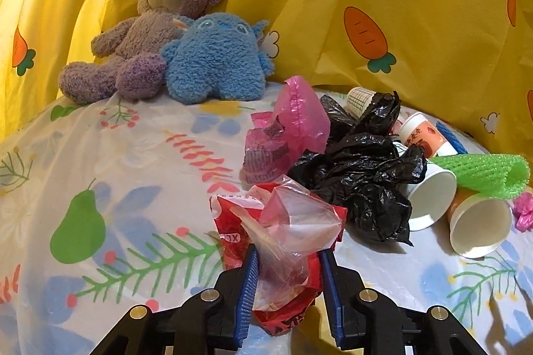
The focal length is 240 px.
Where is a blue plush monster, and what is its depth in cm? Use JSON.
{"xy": [218, 59], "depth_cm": 32.1}
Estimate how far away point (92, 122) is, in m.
0.233
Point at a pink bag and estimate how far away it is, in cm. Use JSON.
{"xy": [297, 126], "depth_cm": 17.8}
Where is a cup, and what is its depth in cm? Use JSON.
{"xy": [479, 219], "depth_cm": 17.2}
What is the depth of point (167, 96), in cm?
33.1
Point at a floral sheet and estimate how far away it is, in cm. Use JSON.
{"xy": [93, 215], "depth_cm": 15.0}
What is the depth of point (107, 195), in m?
0.169
